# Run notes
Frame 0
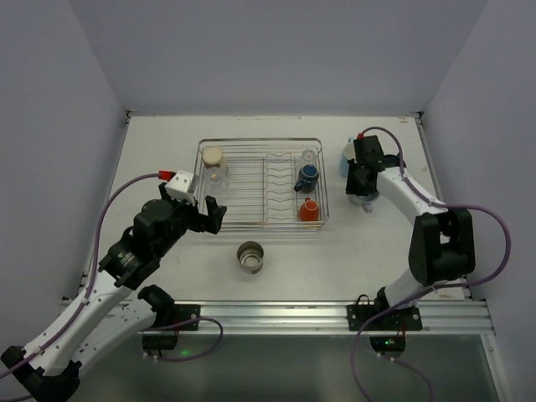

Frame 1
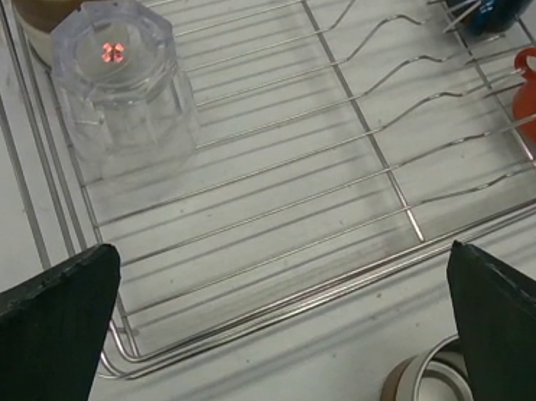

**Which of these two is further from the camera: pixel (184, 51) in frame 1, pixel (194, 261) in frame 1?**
pixel (184, 51) in frame 1

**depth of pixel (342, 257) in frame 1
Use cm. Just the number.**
38.3

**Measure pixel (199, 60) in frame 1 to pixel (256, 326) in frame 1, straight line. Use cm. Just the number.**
20.4

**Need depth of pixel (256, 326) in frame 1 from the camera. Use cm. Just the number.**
35.7

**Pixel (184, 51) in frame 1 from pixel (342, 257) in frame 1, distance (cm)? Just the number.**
19.7

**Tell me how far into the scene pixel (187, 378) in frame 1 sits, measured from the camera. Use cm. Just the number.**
34.7

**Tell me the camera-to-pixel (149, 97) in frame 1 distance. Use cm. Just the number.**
29.6

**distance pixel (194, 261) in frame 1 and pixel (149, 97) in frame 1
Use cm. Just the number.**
12.2

